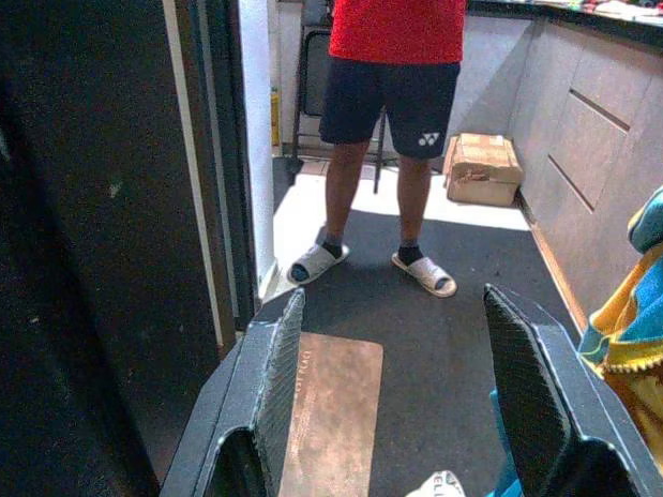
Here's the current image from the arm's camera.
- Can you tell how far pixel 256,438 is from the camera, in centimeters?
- About 7.0 centimeters.
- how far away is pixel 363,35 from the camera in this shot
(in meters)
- About 1.057 meters.
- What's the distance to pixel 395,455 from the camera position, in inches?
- Looks like 37.4 inches.
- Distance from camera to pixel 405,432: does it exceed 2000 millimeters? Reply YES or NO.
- NO
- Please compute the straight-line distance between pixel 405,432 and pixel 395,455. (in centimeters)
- Best guess: 6.3 centimeters.
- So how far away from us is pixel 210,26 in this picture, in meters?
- 0.829 meters or so.
